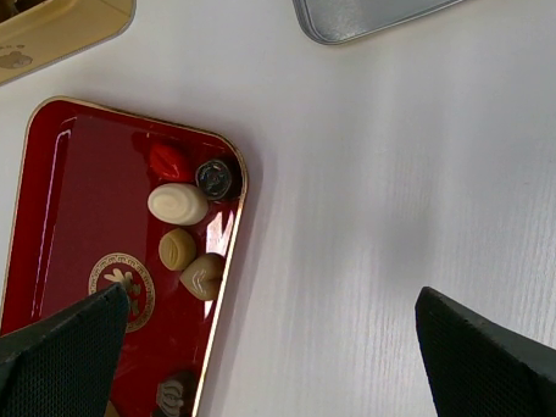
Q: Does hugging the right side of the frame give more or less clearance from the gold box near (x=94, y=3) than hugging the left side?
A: more
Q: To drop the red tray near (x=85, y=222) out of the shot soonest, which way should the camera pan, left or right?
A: right
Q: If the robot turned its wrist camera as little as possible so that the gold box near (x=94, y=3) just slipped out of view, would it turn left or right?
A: right
